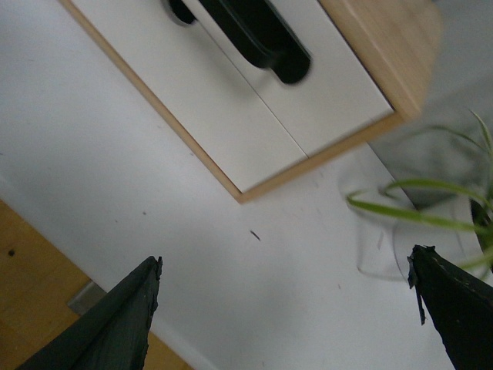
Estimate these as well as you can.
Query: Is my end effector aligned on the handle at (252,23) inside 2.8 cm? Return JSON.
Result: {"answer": false}
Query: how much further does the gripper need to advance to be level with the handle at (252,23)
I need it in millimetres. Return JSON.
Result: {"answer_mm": 151}
